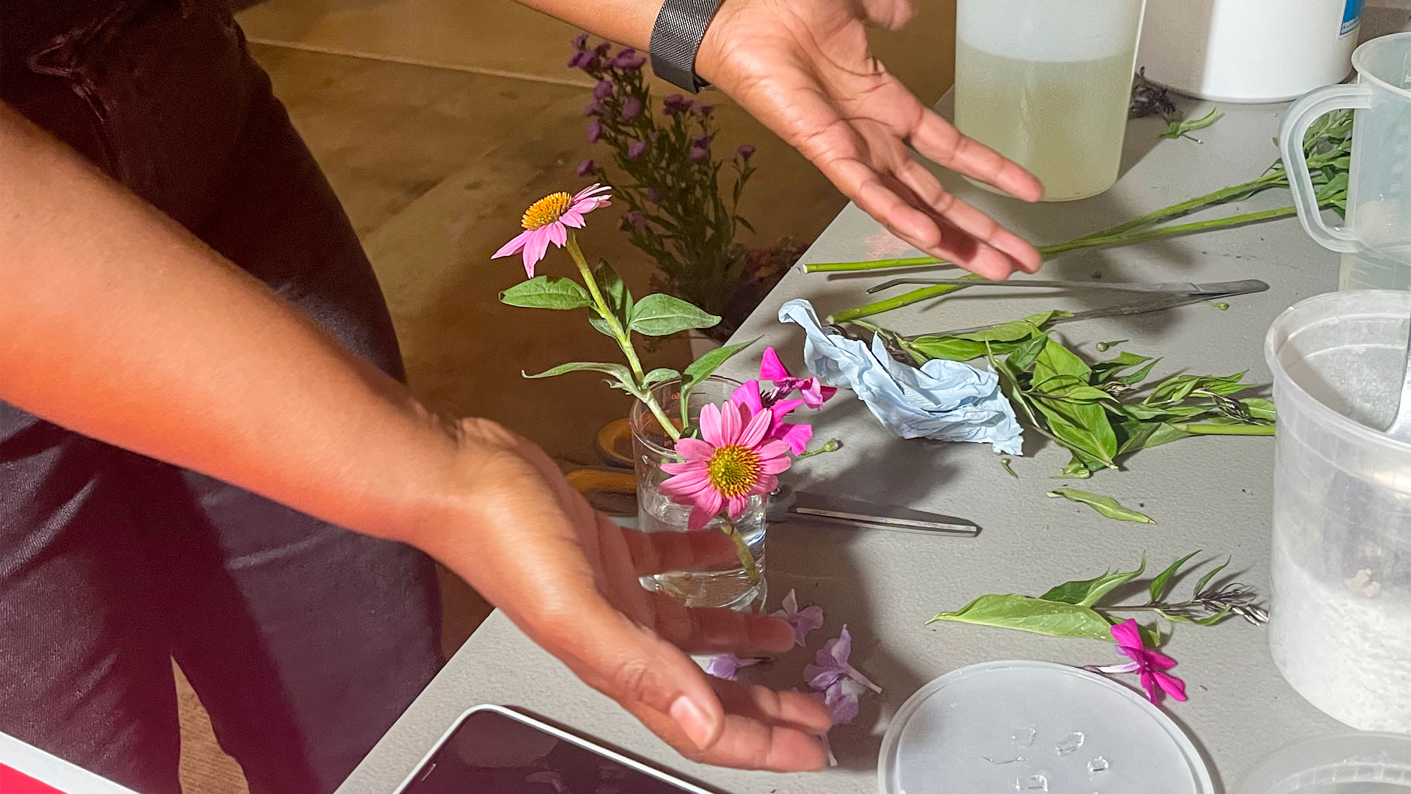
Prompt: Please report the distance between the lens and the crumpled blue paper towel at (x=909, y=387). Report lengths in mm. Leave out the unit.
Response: 828

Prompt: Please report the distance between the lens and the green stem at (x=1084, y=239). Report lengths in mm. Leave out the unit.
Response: 970

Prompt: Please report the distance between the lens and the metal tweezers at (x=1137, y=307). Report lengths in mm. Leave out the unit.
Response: 913

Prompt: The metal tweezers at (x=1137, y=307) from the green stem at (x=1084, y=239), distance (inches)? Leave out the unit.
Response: 2.9

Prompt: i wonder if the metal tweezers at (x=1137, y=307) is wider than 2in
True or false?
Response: false

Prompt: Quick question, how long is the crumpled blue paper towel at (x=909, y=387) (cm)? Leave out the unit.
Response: 13.2

